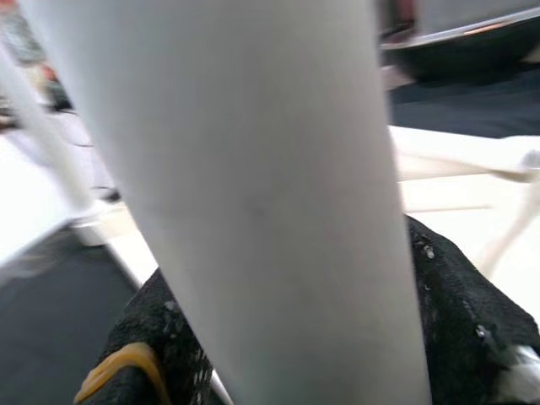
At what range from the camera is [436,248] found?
2.71 inches

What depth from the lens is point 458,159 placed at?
1.041 ft

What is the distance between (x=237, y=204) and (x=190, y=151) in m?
0.011

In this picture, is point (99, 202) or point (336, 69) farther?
point (99, 202)

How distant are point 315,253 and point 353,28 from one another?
33 mm

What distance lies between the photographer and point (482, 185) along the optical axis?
0.986 feet

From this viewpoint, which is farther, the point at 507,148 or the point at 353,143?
the point at 507,148

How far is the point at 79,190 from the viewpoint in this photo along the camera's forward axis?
0.414 m

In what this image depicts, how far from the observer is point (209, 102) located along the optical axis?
0.048 m

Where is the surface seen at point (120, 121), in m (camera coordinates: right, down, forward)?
(-0.023, -0.012, 0.051)

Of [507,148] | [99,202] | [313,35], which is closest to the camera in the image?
[313,35]

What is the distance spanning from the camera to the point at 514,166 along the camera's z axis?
287 mm

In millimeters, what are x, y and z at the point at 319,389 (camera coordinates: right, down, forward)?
(8, 32, 57)

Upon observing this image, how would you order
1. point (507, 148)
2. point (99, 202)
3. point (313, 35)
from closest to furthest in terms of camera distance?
point (313, 35) → point (507, 148) → point (99, 202)

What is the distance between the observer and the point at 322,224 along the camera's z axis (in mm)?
53

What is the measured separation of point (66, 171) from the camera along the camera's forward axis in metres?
0.402

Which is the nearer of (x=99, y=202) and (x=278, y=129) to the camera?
(x=278, y=129)

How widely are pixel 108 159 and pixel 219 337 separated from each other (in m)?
0.036

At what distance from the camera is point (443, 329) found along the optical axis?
6.1 centimetres

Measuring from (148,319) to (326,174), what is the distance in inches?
1.60

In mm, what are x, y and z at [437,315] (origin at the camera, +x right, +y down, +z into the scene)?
(31, 22, 63)

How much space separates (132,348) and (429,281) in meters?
0.056

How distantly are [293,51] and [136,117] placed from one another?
0.025 m
